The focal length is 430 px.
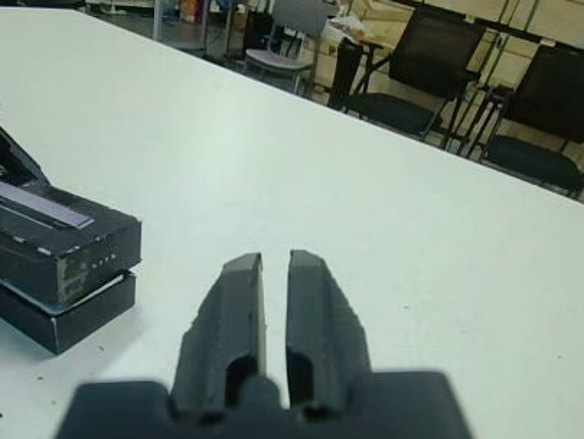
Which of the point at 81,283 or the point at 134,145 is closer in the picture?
the point at 81,283

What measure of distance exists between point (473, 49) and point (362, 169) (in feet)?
7.049

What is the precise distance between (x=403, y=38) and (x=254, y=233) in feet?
8.145

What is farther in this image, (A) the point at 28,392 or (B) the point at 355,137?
(B) the point at 355,137

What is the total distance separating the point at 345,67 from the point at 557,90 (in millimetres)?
1003

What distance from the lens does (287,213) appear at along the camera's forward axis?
35.4 cm

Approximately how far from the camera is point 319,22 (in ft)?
8.644

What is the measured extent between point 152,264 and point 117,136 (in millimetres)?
199

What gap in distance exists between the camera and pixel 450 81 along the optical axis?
2.347 metres

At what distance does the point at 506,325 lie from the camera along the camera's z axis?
28.9 cm

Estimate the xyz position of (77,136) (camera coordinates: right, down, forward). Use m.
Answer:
(-0.190, -0.073, 0.383)

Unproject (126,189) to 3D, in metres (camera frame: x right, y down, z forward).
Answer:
(-0.125, -0.022, 0.323)

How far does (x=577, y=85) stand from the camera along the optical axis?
208.9 cm

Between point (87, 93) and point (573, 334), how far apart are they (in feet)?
1.677

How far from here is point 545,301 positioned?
0.331m

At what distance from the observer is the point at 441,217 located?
0.425 m

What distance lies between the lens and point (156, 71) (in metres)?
0.628

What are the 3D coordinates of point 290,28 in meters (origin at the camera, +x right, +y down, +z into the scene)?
(-0.013, -1.132, 2.753)

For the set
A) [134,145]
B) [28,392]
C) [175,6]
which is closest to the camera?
[28,392]

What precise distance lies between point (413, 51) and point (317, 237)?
240.4cm

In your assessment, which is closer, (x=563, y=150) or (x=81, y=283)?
(x=81, y=283)

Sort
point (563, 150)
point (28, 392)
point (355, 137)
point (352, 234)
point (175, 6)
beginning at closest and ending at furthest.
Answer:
point (28, 392) < point (352, 234) < point (355, 137) < point (563, 150) < point (175, 6)

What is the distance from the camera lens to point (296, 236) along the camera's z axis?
0.325 meters
